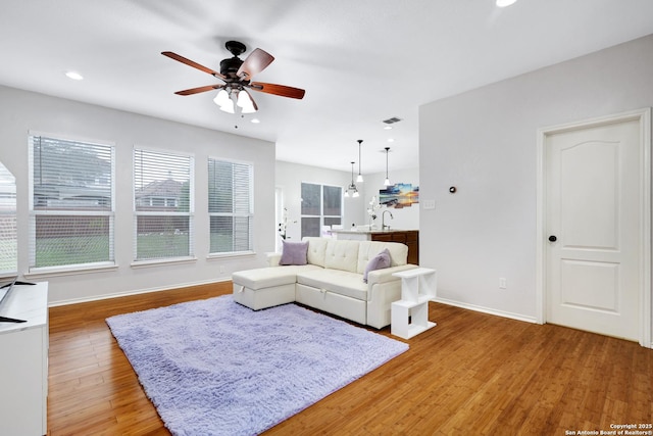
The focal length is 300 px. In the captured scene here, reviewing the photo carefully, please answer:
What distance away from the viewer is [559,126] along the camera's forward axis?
3.12 metres

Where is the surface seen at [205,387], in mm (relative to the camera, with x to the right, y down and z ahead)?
(-814, 1141, 2025)

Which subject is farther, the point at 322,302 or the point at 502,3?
the point at 322,302

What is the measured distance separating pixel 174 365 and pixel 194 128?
4045mm

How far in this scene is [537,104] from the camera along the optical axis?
3.27 metres

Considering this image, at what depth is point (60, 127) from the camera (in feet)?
13.0

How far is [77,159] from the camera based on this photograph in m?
4.11

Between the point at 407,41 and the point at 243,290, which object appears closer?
the point at 407,41

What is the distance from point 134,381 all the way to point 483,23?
383 cm

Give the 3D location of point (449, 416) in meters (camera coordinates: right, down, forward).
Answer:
(0.72, 1.17, 1.77)

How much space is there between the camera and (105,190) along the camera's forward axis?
432 cm

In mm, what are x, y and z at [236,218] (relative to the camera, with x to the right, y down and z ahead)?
(-1740, 0, 5793)

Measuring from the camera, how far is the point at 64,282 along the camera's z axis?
3.97 meters

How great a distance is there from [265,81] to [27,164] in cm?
317

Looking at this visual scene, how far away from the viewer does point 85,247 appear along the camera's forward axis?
416 centimetres

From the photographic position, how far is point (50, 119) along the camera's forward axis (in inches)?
153

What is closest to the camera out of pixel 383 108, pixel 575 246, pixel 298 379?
pixel 298 379

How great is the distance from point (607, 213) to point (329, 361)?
300 cm

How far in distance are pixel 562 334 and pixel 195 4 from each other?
14.3 feet

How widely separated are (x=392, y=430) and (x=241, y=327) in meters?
1.93

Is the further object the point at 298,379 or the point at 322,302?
the point at 322,302

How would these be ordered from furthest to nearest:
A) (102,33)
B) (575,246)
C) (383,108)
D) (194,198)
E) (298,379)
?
(194,198) > (383,108) > (575,246) > (102,33) > (298,379)

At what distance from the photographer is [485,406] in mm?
1855
